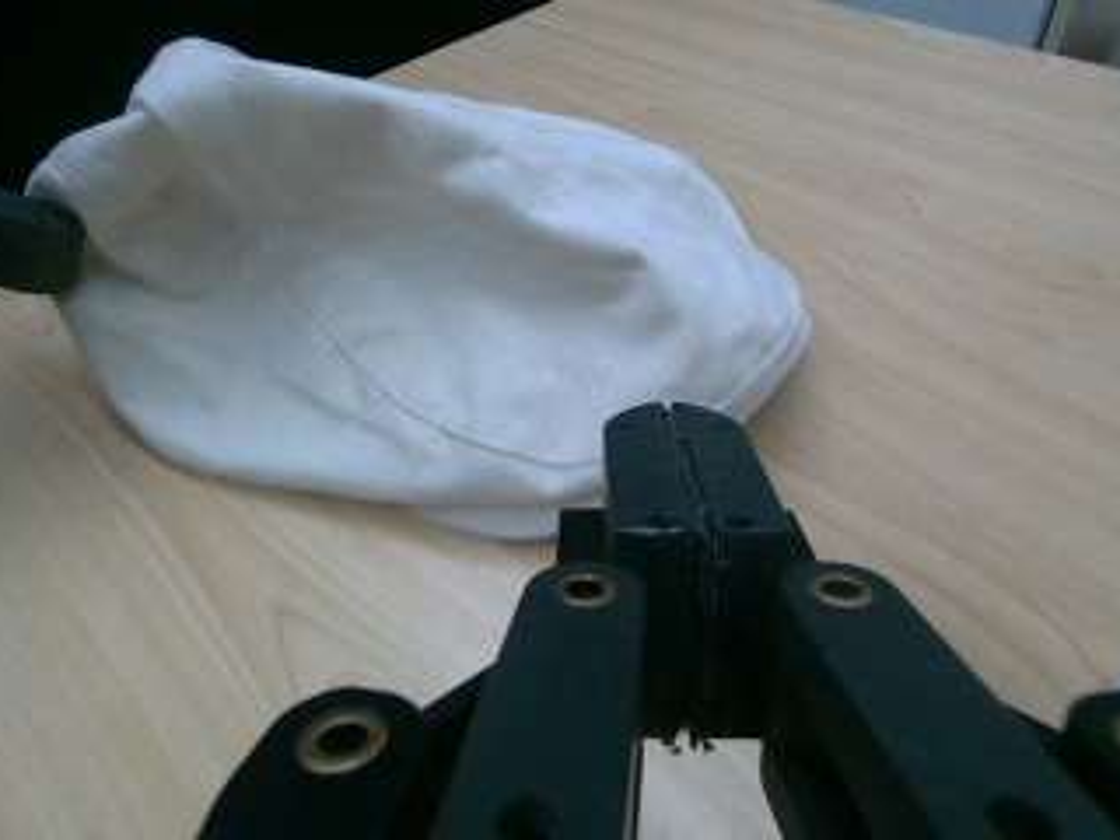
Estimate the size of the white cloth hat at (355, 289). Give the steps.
Real span ≈ 21.0 cm
Edges: (90, 232), (778, 380)
Span in pixels = √((778 − 90)² + (380 − 232)²) = 704 px
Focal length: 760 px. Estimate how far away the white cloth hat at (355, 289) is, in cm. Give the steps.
Depth = focal length × real span ÷ span in pixels = 760 × 21.0 ÷ 704 = 22.7 cm
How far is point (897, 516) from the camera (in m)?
0.214
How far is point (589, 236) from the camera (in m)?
0.202
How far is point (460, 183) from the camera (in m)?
0.208
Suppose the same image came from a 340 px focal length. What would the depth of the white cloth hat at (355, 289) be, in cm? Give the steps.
Depth = focal length × real span ÷ span in pixels = 340 × 21.0 ÷ 704 = 10.1 cm
